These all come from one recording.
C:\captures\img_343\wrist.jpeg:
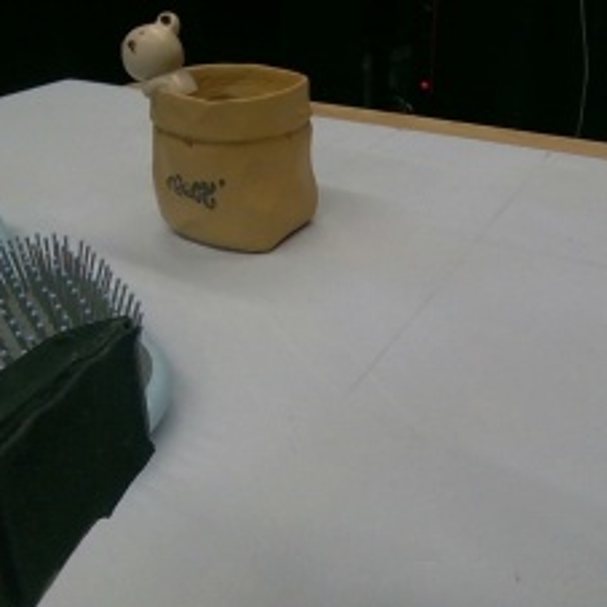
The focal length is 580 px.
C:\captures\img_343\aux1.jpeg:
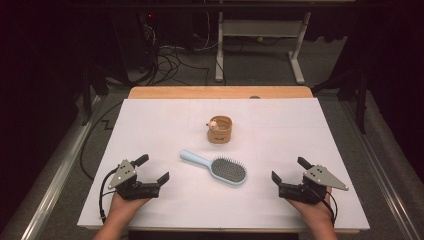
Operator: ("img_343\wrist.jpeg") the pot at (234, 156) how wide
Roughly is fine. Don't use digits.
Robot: Seventy-eight millimetres
